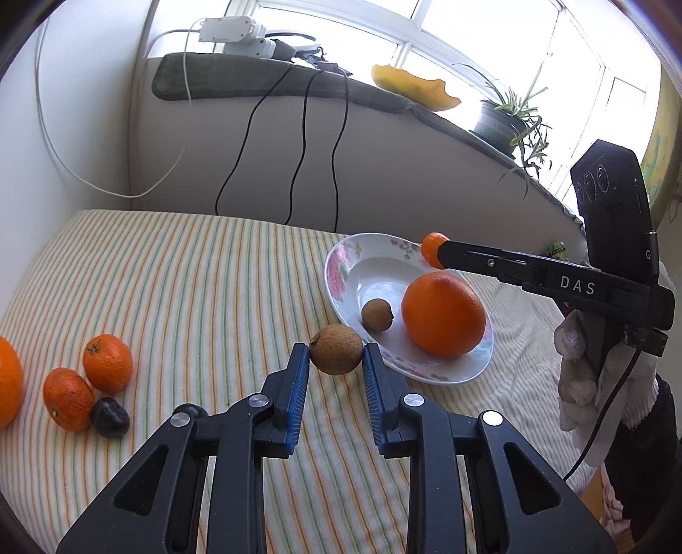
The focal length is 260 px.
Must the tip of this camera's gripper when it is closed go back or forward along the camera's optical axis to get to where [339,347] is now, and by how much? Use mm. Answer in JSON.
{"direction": "back", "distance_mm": 19}

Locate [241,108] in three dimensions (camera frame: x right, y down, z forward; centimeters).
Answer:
(-14.0, -26.0, 30.8)

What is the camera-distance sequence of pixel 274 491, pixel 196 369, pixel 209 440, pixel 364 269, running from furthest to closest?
pixel 364 269, pixel 196 369, pixel 274 491, pixel 209 440

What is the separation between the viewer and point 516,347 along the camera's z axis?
0.881ft

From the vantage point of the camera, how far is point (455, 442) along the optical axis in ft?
0.20

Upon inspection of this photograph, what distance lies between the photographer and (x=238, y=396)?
0.15 meters

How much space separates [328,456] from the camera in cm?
13.5

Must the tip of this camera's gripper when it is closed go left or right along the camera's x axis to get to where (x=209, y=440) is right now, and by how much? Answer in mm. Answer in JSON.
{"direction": "left", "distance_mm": 37}

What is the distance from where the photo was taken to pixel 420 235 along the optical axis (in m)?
0.57

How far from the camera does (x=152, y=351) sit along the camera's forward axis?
0.14 metres

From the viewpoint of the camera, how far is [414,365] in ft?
0.60

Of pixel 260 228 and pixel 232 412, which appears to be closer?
pixel 232 412

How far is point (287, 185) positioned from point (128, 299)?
31.5 centimetres

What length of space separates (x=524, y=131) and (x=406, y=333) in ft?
1.66

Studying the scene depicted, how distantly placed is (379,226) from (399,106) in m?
0.25

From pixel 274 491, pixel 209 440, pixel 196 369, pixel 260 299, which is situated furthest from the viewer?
pixel 260 299

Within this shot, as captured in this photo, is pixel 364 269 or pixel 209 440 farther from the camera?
pixel 364 269

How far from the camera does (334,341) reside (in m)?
0.11

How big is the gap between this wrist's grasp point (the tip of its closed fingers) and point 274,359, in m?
0.07

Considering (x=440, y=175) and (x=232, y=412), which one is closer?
(x=232, y=412)

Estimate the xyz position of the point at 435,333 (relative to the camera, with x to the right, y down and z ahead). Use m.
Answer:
(0.075, 0.038, 0.187)

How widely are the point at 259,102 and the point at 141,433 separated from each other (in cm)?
41.0

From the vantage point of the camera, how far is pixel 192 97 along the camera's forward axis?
0.903ft

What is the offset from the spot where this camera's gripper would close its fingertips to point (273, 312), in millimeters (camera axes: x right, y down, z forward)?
(-49, -12, 74)

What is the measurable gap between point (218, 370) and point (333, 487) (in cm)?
10.5

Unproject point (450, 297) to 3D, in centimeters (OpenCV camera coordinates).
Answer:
(8.6, 1.0, 18.4)

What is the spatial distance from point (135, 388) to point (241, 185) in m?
0.35
